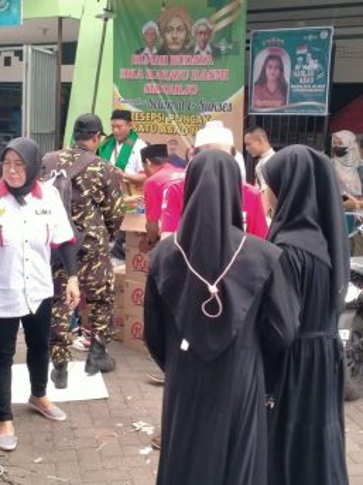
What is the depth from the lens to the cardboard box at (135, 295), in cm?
566.4
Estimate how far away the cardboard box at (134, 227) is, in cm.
551.2
